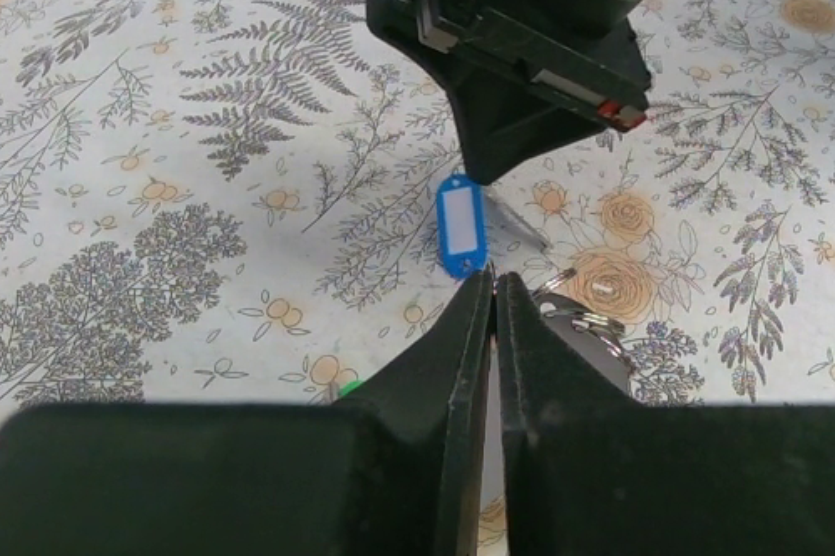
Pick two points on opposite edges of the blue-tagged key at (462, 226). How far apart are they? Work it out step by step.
Actual size ≈ 2.1 cm
Edges: (439, 229), (484, 224)
Apparent size = √((484 - 439)² + (229 - 224)²) = 45 px
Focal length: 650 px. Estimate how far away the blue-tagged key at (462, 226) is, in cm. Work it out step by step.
Depth = focal length × actual size / apparent size = 650 × 2.1 / 45 = 30.3 cm
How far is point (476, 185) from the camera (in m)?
0.310
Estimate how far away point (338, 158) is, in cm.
33.1
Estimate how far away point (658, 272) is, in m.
0.300
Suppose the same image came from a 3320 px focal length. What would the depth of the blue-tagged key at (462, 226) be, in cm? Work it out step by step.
Depth = focal length × actual size / apparent size = 3320 × 2.1 / 45 = 154.9 cm
